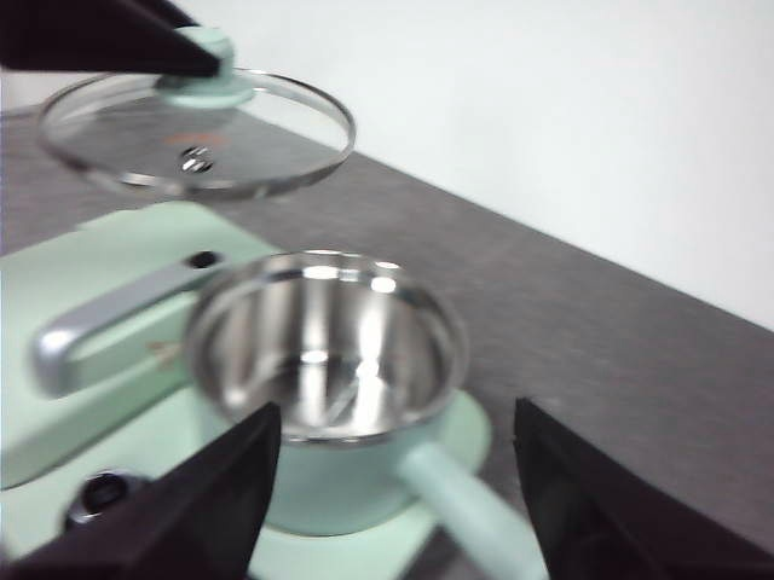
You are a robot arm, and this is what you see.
- the steamer at [324, 376] horizontal side vs hand: Left.
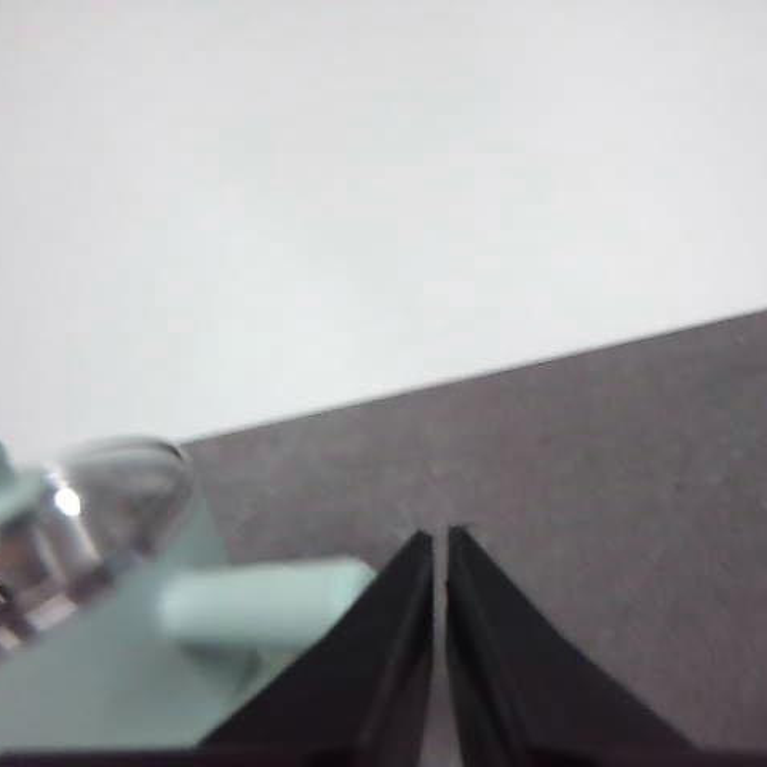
- the lid at [48, 512] horizontal side vs hand: Left.
